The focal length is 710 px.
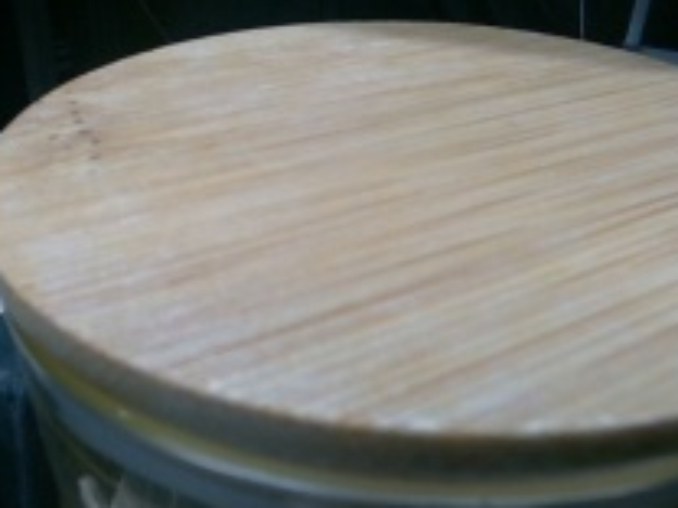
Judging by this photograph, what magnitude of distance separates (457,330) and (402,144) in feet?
0.089

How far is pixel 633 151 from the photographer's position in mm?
72

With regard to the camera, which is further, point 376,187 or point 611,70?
point 611,70

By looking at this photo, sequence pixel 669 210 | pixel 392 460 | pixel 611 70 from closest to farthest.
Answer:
pixel 392 460, pixel 669 210, pixel 611 70

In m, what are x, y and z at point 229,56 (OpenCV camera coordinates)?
(-0.014, -0.025, 0.088)

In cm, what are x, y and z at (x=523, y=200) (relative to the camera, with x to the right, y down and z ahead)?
(1.6, -0.5, 6.3)

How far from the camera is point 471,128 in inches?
2.92

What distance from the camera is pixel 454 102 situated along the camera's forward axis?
7.9cm

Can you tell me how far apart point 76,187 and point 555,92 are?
0.054 m

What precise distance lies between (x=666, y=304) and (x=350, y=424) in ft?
0.085

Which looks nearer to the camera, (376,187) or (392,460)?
(392,460)

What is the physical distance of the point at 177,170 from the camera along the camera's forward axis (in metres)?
0.064

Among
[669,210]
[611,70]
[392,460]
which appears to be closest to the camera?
[392,460]

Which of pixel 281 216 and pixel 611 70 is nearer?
pixel 281 216

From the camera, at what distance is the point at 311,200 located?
6.1cm

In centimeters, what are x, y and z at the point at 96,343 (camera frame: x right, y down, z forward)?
(-1.6, 0.6, 4.5)

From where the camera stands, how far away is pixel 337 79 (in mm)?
83

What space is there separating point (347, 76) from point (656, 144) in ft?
0.113

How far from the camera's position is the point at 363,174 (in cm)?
6.5

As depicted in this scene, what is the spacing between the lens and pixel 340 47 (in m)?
0.092

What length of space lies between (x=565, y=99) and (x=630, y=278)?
3.4cm

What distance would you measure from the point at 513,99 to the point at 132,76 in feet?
0.145

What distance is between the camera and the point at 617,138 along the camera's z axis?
0.074 metres
